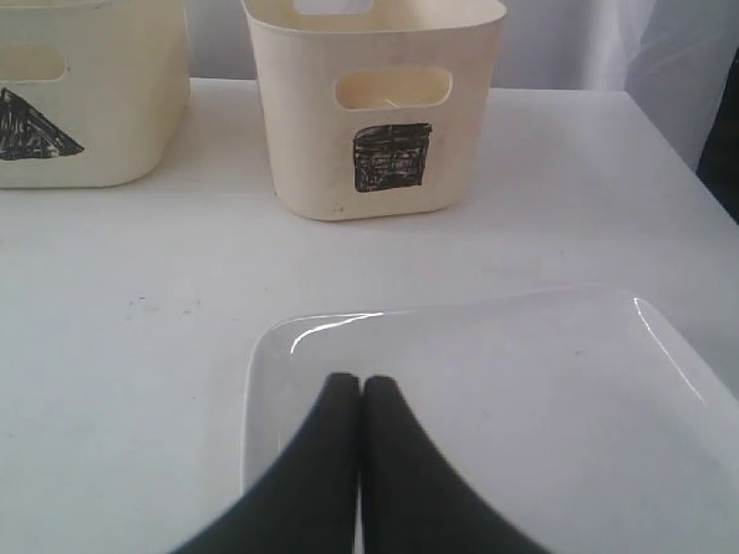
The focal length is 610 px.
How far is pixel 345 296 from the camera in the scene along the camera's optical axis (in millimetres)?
410

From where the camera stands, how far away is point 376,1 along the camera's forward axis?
62.1 cm

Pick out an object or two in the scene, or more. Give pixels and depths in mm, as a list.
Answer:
- square plate [499,390]: 345 mm

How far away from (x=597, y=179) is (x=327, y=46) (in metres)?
0.288

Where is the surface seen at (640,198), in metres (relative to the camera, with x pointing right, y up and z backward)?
(0.223, 0.065, -0.511)

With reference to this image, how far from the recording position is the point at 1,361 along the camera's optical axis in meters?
0.362

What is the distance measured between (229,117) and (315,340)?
14.34 inches

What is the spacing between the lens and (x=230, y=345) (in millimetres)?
372

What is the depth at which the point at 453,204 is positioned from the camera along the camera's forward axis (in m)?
0.503

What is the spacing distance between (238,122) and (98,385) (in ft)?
1.193

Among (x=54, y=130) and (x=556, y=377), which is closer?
(x=556, y=377)

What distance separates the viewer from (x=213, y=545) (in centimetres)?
6.4

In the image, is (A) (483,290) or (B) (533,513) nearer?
(B) (533,513)

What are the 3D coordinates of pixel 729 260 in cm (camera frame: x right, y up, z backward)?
(25.4, 1.2, -44.1)

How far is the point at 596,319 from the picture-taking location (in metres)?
0.389

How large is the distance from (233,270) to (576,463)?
0.827ft

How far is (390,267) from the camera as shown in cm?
43.6
